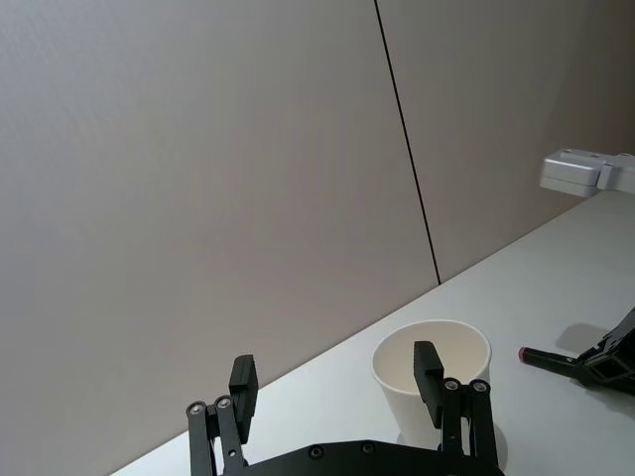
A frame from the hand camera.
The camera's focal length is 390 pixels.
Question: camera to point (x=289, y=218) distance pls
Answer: 48.3 cm

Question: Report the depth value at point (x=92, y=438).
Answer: 41.8 cm

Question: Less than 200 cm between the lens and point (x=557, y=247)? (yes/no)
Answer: Yes

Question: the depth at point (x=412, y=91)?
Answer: 53.3 cm

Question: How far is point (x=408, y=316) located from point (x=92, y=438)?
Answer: 40.9 cm

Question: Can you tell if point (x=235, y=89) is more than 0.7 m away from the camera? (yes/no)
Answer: No

